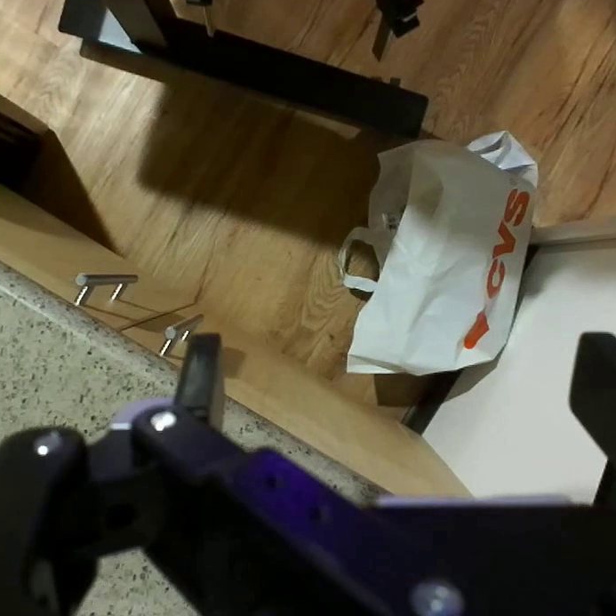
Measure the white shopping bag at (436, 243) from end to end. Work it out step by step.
True size: about 34.3 cm
Edge pixels: (434, 373), (439, 140)
Size in the image = sqrt((439 - 434)^2 + (373 - 140)^2) = 233 px
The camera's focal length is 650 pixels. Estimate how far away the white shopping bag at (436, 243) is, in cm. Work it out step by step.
Distance from the camera = focal length * true size / size in the image = 650 * 34.3 / 233 = 95.7 cm
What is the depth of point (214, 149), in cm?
120.2
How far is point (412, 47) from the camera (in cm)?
117.6
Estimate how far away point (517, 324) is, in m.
1.035
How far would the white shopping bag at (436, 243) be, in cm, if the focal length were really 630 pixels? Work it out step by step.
Distance from the camera = focal length * true size / size in the image = 630 * 34.3 / 233 = 92.7 cm
